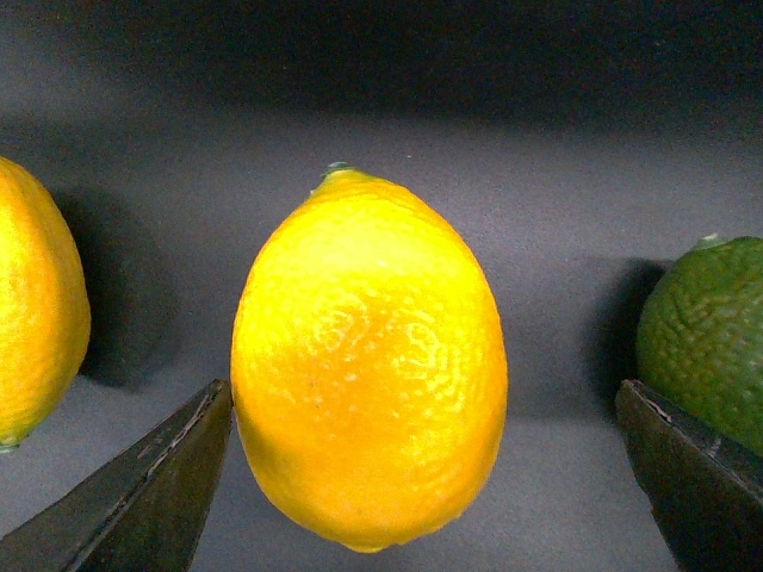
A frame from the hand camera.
the lemon at column 370, row 368 depth estimate	85 mm
farther item, the lime at column 711, row 334 vs the dark shelf at column 562, row 167	the dark shelf
the lemon at column 370, row 368 est. width	60 mm
